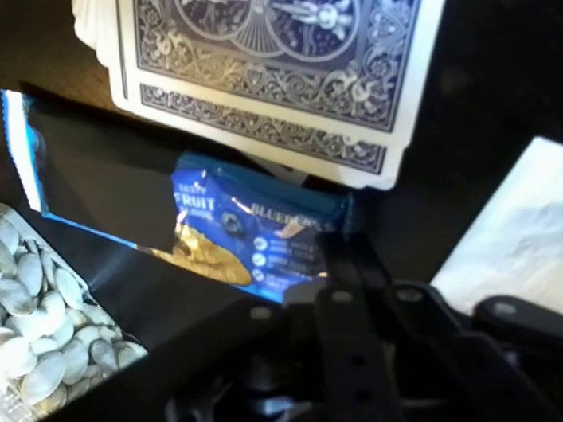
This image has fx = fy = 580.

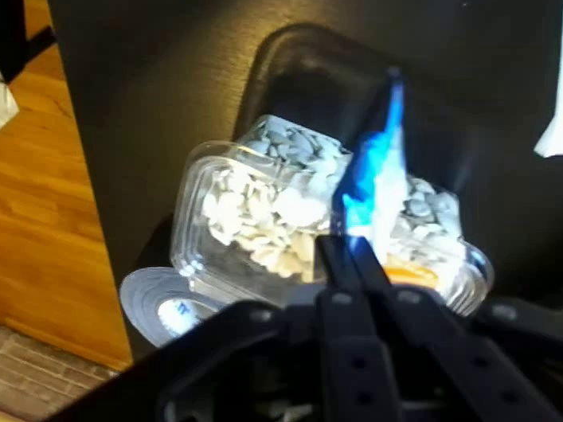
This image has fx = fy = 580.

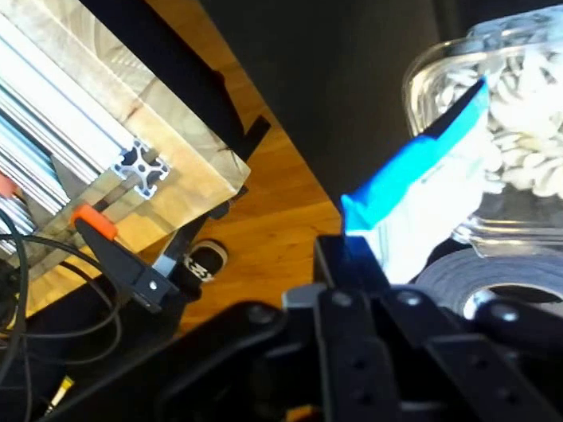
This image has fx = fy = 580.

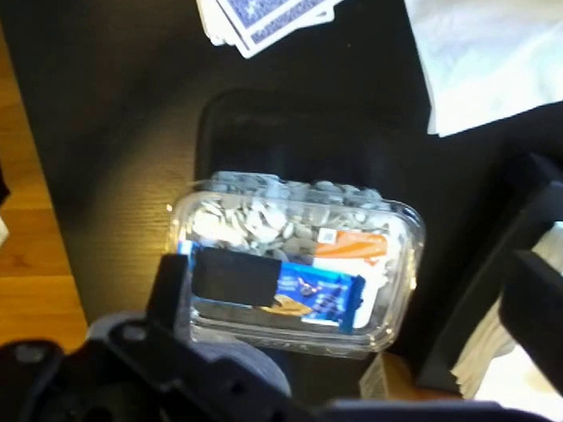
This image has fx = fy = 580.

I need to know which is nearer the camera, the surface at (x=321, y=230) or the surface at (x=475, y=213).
surface at (x=321, y=230)
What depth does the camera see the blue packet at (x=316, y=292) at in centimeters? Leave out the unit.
44.7
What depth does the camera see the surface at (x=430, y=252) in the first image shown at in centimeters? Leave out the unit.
17.6
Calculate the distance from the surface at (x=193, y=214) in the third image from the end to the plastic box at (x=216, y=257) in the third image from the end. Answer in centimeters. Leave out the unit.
4.2
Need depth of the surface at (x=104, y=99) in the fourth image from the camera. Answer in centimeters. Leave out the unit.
44.2
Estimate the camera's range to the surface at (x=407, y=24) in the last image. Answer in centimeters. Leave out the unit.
41.4
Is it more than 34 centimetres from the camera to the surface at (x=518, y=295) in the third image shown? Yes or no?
yes
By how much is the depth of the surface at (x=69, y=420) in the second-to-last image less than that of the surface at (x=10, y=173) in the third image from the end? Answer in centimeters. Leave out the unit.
188.3
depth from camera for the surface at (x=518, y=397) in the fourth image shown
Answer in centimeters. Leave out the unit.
46.0
